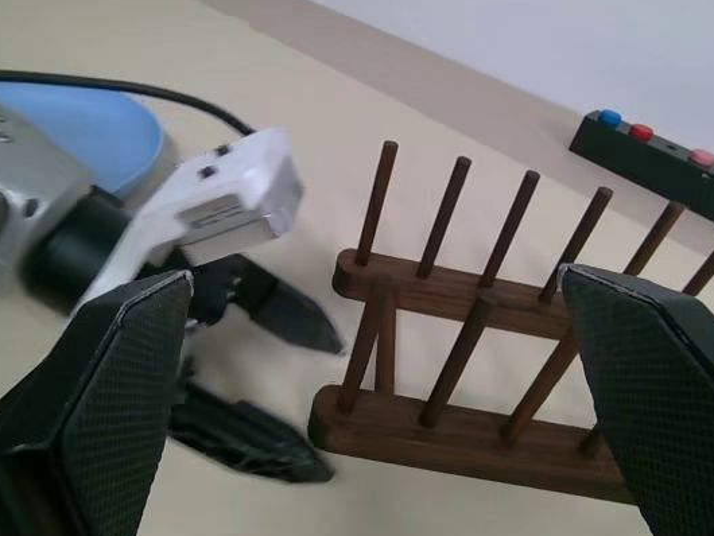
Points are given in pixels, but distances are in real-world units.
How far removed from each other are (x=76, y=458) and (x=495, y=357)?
0.258 m

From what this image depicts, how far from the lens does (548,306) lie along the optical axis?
0.317m

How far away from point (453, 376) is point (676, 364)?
14.7cm

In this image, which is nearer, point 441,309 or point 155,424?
point 155,424

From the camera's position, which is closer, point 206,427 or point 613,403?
point 613,403

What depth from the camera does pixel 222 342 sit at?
0.258m

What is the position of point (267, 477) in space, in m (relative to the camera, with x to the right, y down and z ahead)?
(-0.036, 0.083, 0.211)

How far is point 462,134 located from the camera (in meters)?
0.537

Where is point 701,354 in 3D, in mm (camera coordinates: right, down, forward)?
(44, 11, 70)

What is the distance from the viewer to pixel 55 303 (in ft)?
0.619

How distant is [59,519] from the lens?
0.060 m

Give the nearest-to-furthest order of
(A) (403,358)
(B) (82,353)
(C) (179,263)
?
(B) (82,353) < (C) (179,263) < (A) (403,358)

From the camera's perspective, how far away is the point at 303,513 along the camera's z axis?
0.666 ft

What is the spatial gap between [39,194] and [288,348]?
0.440ft

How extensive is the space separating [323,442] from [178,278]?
0.500ft

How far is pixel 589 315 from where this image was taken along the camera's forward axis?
0.095 metres

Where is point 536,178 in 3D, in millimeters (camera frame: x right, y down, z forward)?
(95, -48, 287)

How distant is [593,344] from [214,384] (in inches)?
7.23

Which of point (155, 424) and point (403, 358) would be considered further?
point (403, 358)

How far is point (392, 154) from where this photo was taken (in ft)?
0.927

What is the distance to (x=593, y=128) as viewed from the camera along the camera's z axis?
1.736ft

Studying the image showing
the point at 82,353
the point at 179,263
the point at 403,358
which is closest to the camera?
the point at 82,353

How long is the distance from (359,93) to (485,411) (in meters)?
0.405
